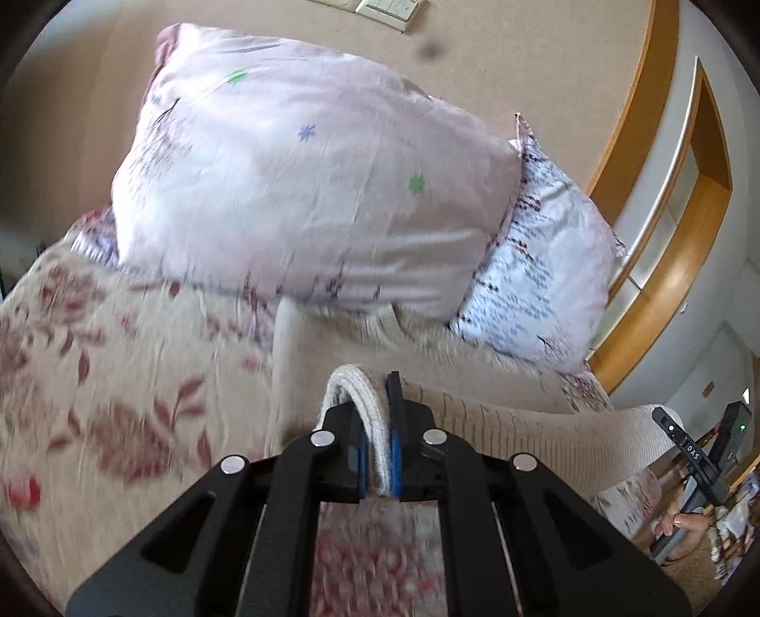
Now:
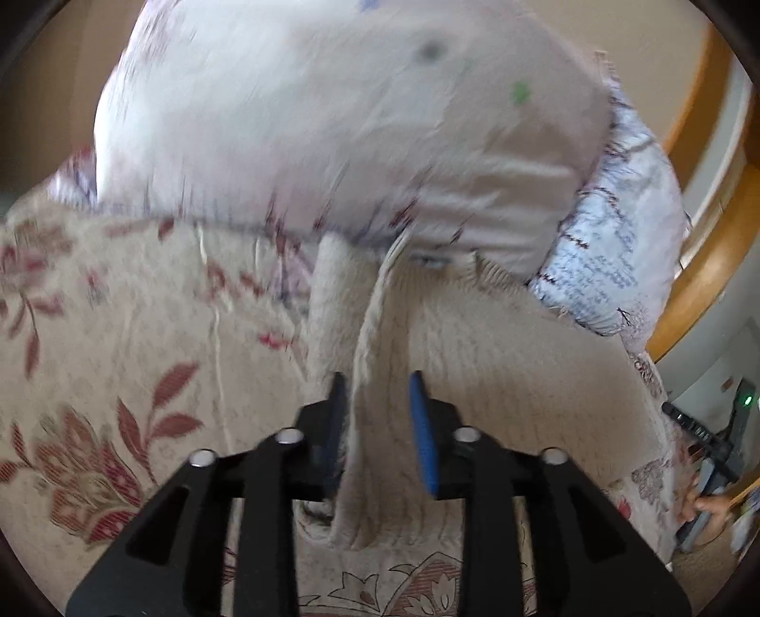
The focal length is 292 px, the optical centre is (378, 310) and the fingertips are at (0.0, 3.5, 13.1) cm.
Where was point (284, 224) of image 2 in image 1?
[256, 290]
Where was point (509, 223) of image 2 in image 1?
[419, 280]
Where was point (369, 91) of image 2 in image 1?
[306, 203]
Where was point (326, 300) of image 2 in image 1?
[283, 341]
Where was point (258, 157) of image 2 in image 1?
[238, 247]
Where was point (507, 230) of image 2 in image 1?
[417, 286]
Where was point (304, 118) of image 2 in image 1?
[267, 222]
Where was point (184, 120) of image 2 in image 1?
[188, 218]
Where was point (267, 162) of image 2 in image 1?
[244, 250]
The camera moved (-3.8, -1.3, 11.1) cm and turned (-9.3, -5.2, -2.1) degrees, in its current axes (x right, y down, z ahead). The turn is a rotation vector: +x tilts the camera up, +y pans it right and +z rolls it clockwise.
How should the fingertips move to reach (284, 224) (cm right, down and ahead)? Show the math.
In image 1: (256, 290)
Lens distortion: too large to triangulate
Depth ≈ 22.0 cm
Right of the camera ≈ -7.5 cm
Down from the camera ≈ -6.9 cm
Offset = (right, down, depth) − fingertips = (-7.5, -6.9, 22.0) − (0.0, 3.5, 13.1) = (-7.5, -10.4, 8.9) cm
If I closed now, would that point be between the fingertips? no
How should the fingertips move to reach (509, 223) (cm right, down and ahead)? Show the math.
In image 1: (419, 280)
Lens distortion: too large to triangulate
Depth ≈ 25.7 cm
Right of the camera ≈ 12.9 cm
Down from the camera ≈ -8.5 cm
Offset = (right, down, depth) − fingertips = (12.9, -8.5, 25.7) − (0.0, 3.5, 13.1) = (12.9, -12.0, 12.6) cm
If I closed now, would that point be between the fingertips? no
